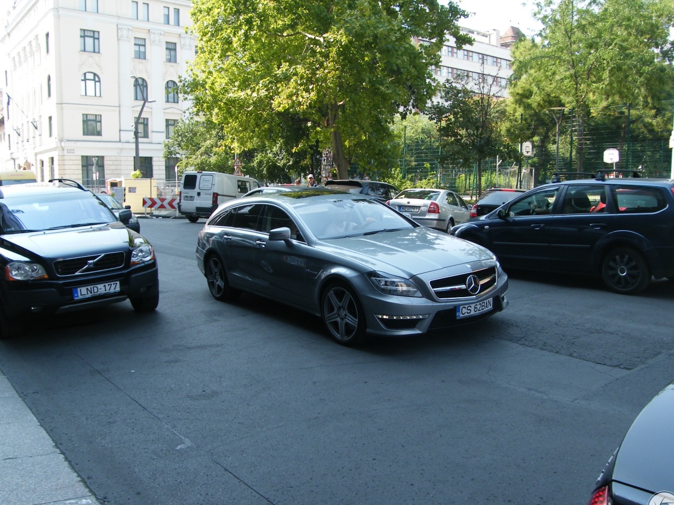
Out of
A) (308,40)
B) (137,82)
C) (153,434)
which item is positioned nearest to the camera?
(153,434)

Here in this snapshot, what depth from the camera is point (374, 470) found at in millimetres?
3794

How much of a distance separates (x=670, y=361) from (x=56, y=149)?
61.4 m

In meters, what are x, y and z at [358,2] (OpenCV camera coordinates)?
(0.69, -8.02, 20.10)

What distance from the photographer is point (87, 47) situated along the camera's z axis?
2297 inches

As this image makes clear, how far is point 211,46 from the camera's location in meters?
23.5

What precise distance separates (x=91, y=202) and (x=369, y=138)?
725 inches

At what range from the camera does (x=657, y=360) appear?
588 centimetres

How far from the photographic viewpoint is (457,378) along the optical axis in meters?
5.45

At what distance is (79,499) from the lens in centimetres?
355

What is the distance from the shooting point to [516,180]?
31.3m

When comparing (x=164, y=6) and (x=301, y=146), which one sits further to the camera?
(x=164, y=6)

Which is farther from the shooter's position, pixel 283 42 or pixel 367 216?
pixel 283 42

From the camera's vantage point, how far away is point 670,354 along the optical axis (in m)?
6.05

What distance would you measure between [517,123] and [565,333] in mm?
39021

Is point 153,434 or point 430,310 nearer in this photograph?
point 153,434

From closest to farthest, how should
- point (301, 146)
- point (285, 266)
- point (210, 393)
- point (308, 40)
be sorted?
1. point (210, 393)
2. point (285, 266)
3. point (308, 40)
4. point (301, 146)

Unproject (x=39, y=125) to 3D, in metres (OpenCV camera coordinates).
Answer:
(-29.98, -12.80, 64.05)

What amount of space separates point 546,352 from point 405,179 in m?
27.7

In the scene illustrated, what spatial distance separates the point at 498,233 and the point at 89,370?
7.12 metres

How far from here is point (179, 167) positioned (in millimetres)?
48530

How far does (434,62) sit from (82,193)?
18.8 metres

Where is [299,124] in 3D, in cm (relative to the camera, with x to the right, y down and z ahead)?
(-164, -559, 2749)
